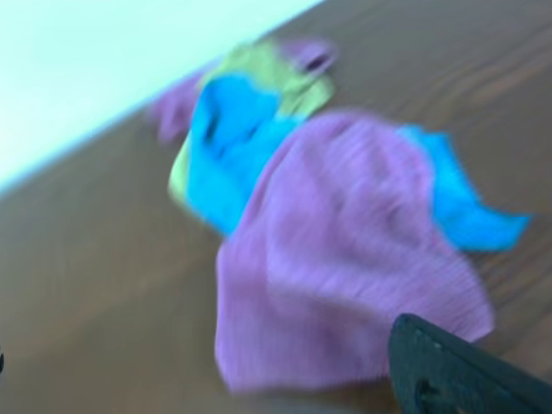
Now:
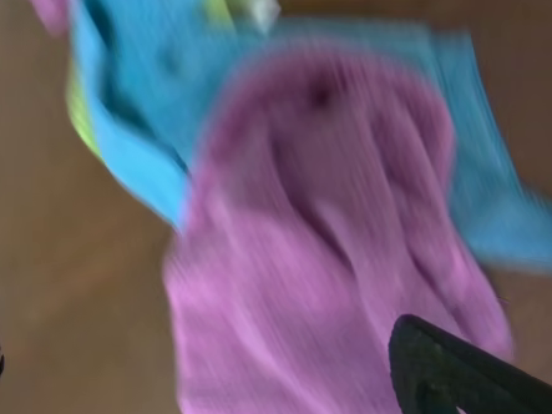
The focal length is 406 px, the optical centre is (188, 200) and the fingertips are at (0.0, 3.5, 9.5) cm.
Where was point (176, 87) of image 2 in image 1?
[251, 146]
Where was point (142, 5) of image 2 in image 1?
[243, 106]
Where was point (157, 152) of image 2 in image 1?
[231, 179]
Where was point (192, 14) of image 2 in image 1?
[271, 116]
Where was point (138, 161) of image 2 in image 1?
[216, 186]
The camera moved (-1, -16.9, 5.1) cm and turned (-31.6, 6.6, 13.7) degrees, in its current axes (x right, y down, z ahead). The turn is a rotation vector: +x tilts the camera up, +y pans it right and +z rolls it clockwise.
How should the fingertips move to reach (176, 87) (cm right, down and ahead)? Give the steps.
Same point in image 1: (251, 146)
Lens distortion: small
With the camera's turn undone = (251, 146) rotated by (31.6, -6.6, -13.7) degrees = (163, -139)
Parallax in y = -139 - 87 = -226 px
Pixels from centre = -139 - 200 = -339 px
Depth = (focal length * move down - pixels from centre * move ahead) / parallax = (406 * (-16.9) - (-339) * 5.1) / (-226) = (-6861.4 - (-1728.9)) / (-226) = -5132.5 / (-226) = 22.7 cm
Right of the camera = (x - centre x) * depth / focal length = (176 - 188) * 22.7 / 406 = -0.7 cm
Down from the camera = (y - centre y) * depth / focal length = (87 - 200) * 22.7 / 406 = -6.3 cm
Offset = (right, down, depth) - fingertips = (-0.7, -6.3, 22.7) - (0.0, 3.5, 9.5) = (-0.7, -9.8, 13.2) cm
Between the fingers? no
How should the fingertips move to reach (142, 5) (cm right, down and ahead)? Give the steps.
Same point in image 1: (243, 106)
Lens distortion: small
With the camera's turn undone = (243, 106) rotated by (31.6, -6.6, -13.7) degrees = (140, -206)
Parallax in y = -206 - 5 = -211 px
Pixels from centre = -206 - 200 = -406 px
Depth = (focal length * move down - pixels from centre * move ahead) / parallax = (406 * (-16.9) - (-406) * 5.1) / (-211) = (-6861.4 - (-2070.6)) / (-211) = -4790.8 / (-211) = 22.7 cm
Right of the camera = (x - centre x) * depth / focal length = (142 - 188) * 22.7 / 406 = -2.6 cm
Down from the camera = (y - centre y) * depth / focal length = (5 - 200) * 22.7 / 406 = -10.9 cm
Offset = (right, down, depth) - fingertips = (-2.6, -10.9, 22.7) - (0.0, 3.5, 9.5) = (-2.6, -14.4, 13.2) cm
Between the fingers? no
